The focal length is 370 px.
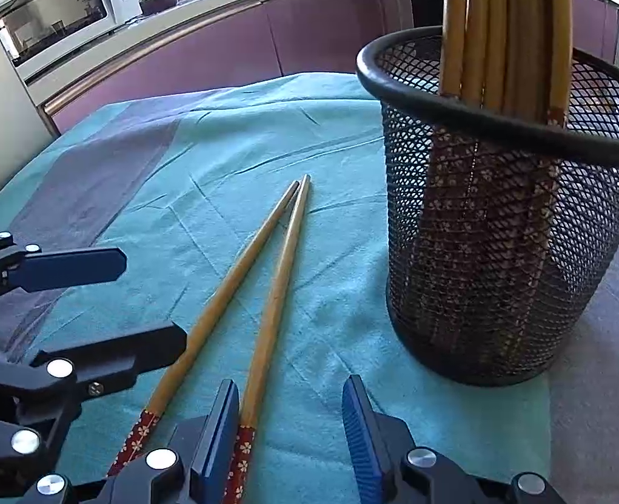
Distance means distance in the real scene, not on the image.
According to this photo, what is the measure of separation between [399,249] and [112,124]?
0.393m

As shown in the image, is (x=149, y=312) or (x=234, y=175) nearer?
(x=149, y=312)

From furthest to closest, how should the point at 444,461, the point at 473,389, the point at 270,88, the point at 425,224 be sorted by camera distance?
the point at 270,88
the point at 473,389
the point at 425,224
the point at 444,461

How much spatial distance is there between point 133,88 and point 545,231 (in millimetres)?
807

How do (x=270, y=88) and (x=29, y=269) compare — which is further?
(x=270, y=88)

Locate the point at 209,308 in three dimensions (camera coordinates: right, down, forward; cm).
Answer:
(-4.2, 2.3, 15.1)

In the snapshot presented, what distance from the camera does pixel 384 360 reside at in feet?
0.420

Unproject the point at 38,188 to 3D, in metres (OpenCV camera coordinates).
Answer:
(-0.269, -0.073, 0.299)

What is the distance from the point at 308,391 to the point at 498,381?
68 millimetres

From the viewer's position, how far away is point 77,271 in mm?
145

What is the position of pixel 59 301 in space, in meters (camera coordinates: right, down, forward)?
(-0.144, 0.025, 0.179)

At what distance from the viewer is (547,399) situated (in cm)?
10.7

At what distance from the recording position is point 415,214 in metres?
0.098

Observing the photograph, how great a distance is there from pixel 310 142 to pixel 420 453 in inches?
7.89

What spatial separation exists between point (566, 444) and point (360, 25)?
1.913 meters

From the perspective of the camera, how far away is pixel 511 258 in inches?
3.16

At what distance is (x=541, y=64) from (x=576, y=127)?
0.079 feet

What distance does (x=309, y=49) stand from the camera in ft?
4.068

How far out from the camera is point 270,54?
1051mm

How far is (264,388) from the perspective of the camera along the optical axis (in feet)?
0.418

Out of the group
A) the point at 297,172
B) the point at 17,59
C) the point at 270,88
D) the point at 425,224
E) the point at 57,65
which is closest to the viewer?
the point at 425,224

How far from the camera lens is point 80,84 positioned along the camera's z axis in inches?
21.91

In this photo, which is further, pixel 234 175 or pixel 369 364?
pixel 234 175
